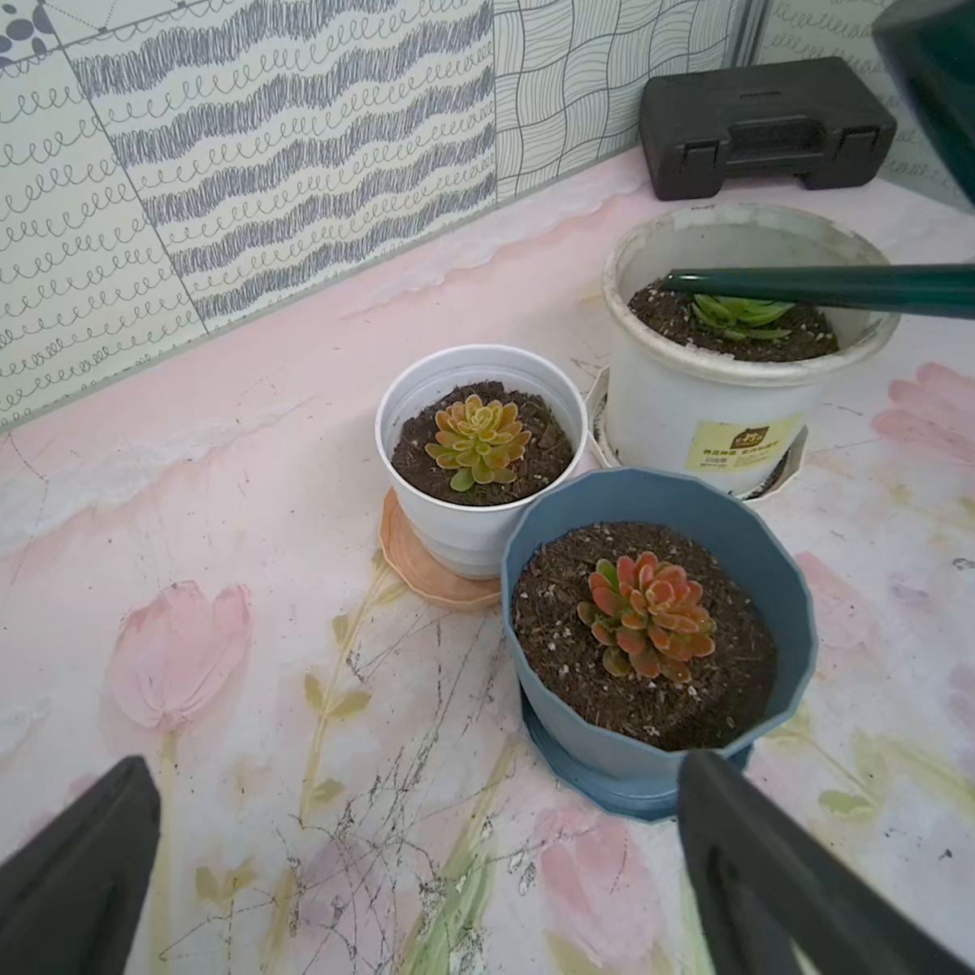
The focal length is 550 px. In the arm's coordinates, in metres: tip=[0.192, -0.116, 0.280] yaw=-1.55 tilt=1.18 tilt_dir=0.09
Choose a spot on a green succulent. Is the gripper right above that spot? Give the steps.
Green succulent: at (736, 317)
Going straight down, the gripper lands at: (499, 909)
Offset right in the image ~ 0.188 m
Offset up in the image ~ 0.283 m
Image right, in the arm's axes = (cos(yaw), sin(yaw)) = (cos(-1.55), sin(-1.55)) = (0.021, -1.000)
Image up, in the arm's axes = (-sin(yaw), cos(yaw)) = (1.000, 0.021)
Move = offset right * image right + offset up * image up = 0.188 * (0.021, -1.000) + 0.283 * (1.000, 0.021) = (0.287, -0.182) m
Goal = tip + move = (0.192, -0.116) + (0.287, -0.182) = (0.479, -0.298) m
Distance to move = sqrt(0.287**2 + (-0.182)**2) = 0.340 m
Lined up (within 0.02 m)? 0.340 >= 0.02, so no
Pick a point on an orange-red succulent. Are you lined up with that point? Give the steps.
Orange-red succulent: at (643, 616)
Going straight down, the gripper lands at: (499, 909)
Offset right in the image ~ 0.084 m
Offset up in the image ~ 0.097 m
Image right, in the arm's axes = (cos(yaw), sin(yaw)) = (cos(-1.55), sin(-1.55)) = (0.021, -1.000)
Image up, in the arm's axes = (-sin(yaw), cos(yaw)) = (1.000, 0.021)
Move = offset right * image right + offset up * image up = 0.084 * (0.021, -1.000) + 0.097 * (1.000, 0.021) = (0.099, -0.082) m
Goal = tip + move = (0.192, -0.116) + (0.099, -0.082) = (0.291, -0.198) m
Distance to move = sqrt(0.099**2 + (-0.082)**2) = 0.129 m
Lined up (within 0.02 m)? 0.129 >= 0.02, so no
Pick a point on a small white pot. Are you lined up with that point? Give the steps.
Small white pot: at (480, 516)
Going straight down, the gripper lands at: (499, 909)
Offset right in the image ~ 0.010 m, after correcting for the viewing angle (in raw pixels, the point is left of the landing spot)
Offset up in the image ~ 0.156 m
Image right, in the arm's axes = (cos(yaw), sin(yaw)) = (cos(-1.55), sin(-1.55)) = (0.021, -1.000)
Image up, in the arm's axes = (-sin(yaw), cos(yaw)) = (1.000, 0.021)
Move = offset right * image right + offset up * image up = 0.010 * (0.021, -1.000) + 0.156 * (1.000, 0.021) = (0.156, -0.007) m
Goal = tip + move = (0.192, -0.116) + (0.156, -0.007) = (0.348, -0.123) m
Distance to move = sqrt(0.156**2 + (-0.007)**2) = 0.156 m
Lined up (within 0.02 m)? 0.156 >= 0.02, so no
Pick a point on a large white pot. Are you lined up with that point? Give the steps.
Large white pot: at (703, 406)
Going straight down, the gripper lands at: (499, 909)
Offset right in the image ~ 0.152 m
Offset up in the image ~ 0.226 m
Image right, in the arm's axes = (cos(yaw), sin(yaw)) = (cos(-1.55), sin(-1.55)) = (0.021, -1.000)
Image up, in the arm's axes = (-sin(yaw), cos(yaw)) = (1.000, 0.021)
Move = offset right * image right + offset up * image up = 0.152 * (0.021, -1.000) + 0.226 * (1.000, 0.021) = (0.229, -0.147) m
Goal = tip + move = (0.192, -0.116) + (0.229, -0.147) = (0.421, -0.263) m
Distance to move = sqrt(0.229**2 + (-0.147)**2) = 0.272 m
Lined up (within 0.02 m)? 0.272 >= 0.02, so no
